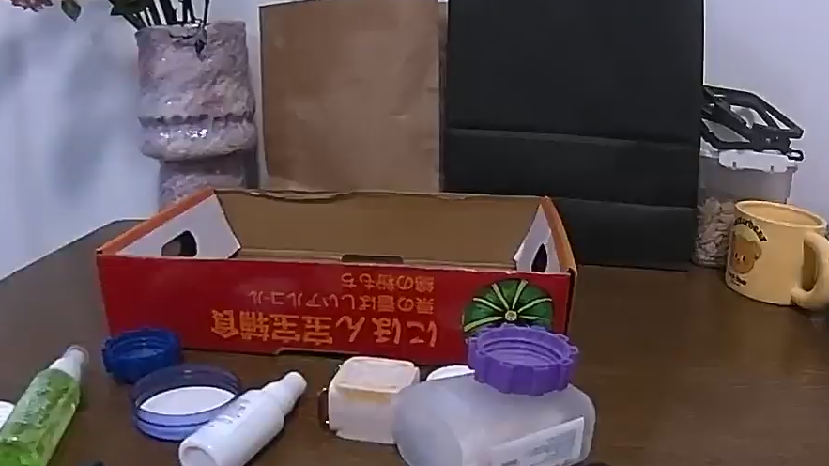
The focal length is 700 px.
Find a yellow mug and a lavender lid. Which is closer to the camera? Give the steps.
Yellow mug: at (774, 238), depth ≈ 54.0 cm
Lavender lid: at (523, 361), depth ≈ 32.4 cm
Comparison: 32.4 < 54.0
Closer to the camera: lavender lid
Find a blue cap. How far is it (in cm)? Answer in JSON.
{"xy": [137, 352], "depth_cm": 46.3}
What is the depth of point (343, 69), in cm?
71.7
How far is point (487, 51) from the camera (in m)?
0.632
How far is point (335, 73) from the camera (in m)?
0.722
